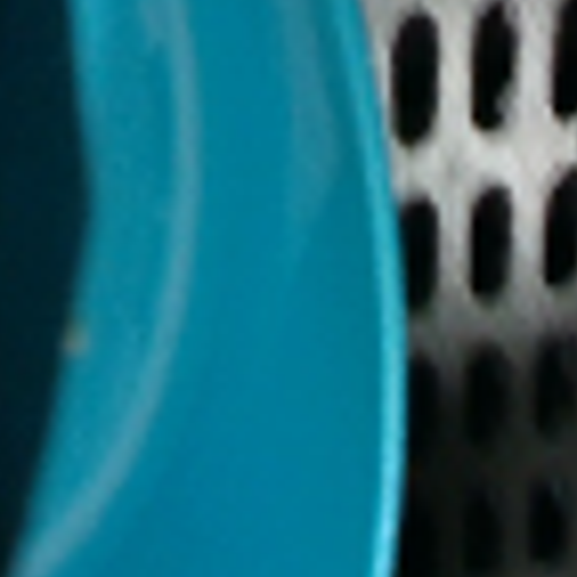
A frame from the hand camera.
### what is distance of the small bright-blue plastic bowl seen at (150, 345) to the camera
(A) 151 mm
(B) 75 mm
A

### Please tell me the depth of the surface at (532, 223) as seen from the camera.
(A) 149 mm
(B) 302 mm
A

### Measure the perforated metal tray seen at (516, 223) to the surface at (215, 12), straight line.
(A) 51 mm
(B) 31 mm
A

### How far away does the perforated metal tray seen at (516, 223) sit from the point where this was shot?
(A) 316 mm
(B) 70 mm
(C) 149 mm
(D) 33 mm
C

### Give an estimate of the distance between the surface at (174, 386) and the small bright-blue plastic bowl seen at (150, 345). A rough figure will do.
6 mm

